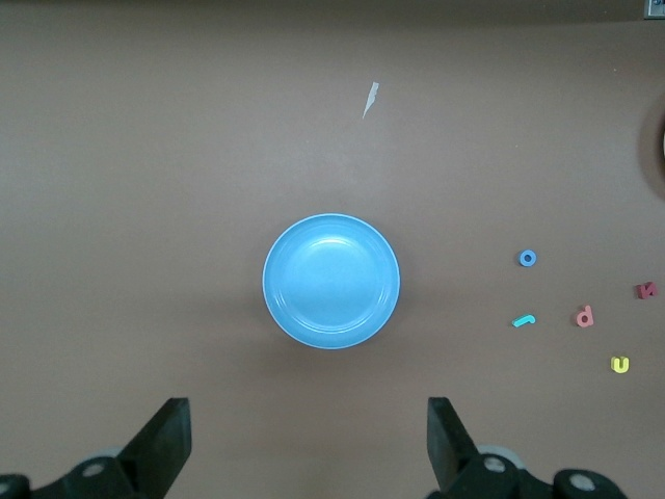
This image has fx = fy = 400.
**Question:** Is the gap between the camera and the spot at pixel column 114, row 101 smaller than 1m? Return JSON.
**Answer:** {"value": true}

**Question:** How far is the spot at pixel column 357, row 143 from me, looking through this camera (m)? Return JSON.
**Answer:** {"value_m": 0.586}

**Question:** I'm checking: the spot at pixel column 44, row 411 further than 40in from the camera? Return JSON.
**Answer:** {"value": false}

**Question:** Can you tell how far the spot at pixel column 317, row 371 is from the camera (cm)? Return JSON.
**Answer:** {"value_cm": 61.9}

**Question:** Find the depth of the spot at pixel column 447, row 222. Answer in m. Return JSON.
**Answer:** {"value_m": 0.602}

